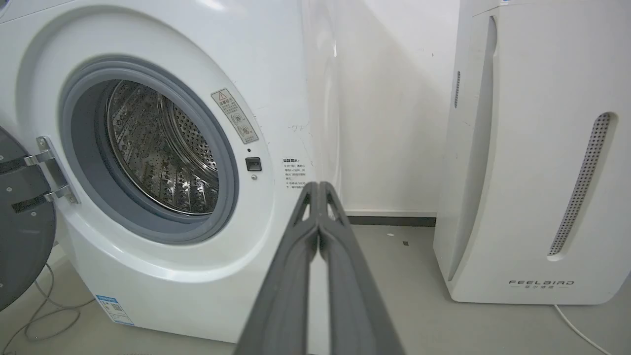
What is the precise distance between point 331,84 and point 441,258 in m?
0.580

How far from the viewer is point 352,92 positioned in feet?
2.549

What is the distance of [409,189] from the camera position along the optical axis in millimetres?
879

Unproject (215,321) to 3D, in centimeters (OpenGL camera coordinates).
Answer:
(-22.5, -33.1, -54.9)

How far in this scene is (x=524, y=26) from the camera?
36.1 centimetres

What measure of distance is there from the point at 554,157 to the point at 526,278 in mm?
319

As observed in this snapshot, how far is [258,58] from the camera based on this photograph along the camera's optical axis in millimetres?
288

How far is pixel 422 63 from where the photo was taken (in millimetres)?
716

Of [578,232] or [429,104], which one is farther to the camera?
[429,104]

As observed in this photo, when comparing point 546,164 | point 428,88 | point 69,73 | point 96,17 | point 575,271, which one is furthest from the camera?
point 428,88

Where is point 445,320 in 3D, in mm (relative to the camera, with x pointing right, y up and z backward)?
(340, -369, -611)

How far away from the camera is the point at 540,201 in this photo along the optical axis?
1.505 ft

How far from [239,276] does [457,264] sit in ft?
1.768

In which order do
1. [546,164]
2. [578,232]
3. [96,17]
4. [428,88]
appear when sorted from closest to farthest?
[96,17] → [546,164] → [578,232] → [428,88]

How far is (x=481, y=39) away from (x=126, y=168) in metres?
0.778

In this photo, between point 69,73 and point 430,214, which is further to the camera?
point 430,214

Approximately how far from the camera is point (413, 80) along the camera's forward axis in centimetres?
73.7

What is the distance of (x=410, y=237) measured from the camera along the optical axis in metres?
0.893

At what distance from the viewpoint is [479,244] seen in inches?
20.91

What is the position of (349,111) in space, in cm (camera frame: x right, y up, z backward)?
(11.9, 21.7, -80.3)

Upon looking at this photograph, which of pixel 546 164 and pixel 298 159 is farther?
pixel 546 164

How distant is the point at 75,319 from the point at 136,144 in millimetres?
577

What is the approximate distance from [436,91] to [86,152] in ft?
2.924
